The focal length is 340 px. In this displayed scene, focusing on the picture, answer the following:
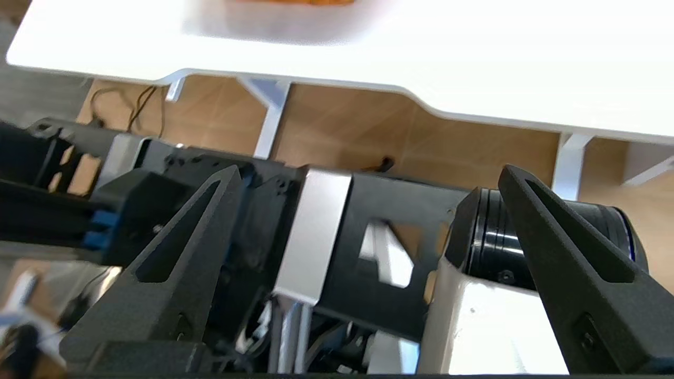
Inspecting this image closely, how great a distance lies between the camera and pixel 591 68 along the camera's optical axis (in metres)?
0.33

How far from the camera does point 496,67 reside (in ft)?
1.18

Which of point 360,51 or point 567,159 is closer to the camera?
point 360,51

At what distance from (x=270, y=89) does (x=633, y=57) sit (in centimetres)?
102.9

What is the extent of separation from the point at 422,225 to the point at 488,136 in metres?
0.81

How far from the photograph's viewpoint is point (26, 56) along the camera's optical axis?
63.4 centimetres

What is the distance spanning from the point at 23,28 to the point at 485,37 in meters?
0.85

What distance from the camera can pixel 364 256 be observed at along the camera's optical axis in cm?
32.6

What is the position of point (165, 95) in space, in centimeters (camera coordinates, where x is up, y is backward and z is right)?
(43.3, -152.0, -77.3)

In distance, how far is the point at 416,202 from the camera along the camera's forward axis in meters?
0.32

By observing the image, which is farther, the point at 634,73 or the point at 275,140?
the point at 275,140

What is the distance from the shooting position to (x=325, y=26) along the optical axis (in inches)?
17.59

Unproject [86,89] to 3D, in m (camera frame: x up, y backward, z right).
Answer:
(0.514, -1.688, -1.256)

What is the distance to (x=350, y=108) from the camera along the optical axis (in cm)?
118.5

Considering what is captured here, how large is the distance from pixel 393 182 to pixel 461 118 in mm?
110

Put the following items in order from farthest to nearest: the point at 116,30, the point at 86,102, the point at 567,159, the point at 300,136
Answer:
the point at 86,102, the point at 300,136, the point at 567,159, the point at 116,30

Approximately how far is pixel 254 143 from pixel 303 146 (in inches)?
9.06

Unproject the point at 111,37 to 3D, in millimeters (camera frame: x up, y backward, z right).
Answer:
(264, -578, -387)

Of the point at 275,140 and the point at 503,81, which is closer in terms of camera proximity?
the point at 503,81

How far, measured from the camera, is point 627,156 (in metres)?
0.85

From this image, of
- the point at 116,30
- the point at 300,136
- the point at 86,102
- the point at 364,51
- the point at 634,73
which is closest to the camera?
the point at 634,73

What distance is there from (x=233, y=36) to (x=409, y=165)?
0.70m

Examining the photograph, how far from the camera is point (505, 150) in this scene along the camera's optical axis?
0.99 m
